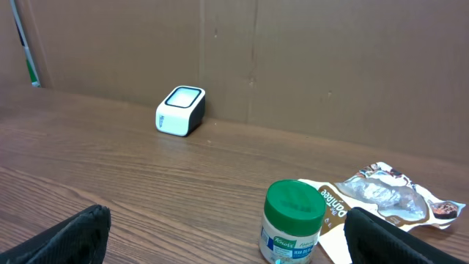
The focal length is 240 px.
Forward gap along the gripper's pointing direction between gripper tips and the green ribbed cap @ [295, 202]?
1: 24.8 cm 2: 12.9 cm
2: 12.9 cm

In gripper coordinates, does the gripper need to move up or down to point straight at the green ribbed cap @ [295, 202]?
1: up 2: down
2: down

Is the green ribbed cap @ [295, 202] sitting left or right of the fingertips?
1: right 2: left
1: right

